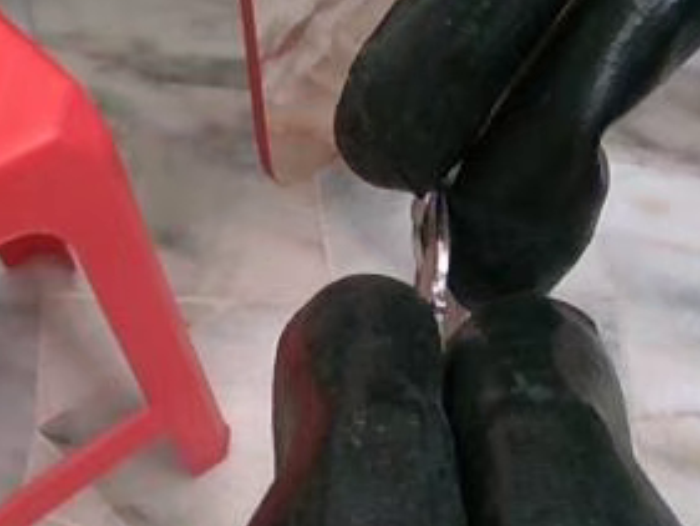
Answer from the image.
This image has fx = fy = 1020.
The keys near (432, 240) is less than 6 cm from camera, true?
No
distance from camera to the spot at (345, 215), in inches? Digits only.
46.2
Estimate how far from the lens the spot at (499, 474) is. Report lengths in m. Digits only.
0.072
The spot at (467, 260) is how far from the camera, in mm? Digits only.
108
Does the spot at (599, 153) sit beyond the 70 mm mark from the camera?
Yes
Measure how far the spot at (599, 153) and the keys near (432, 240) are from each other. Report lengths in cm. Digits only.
2.0
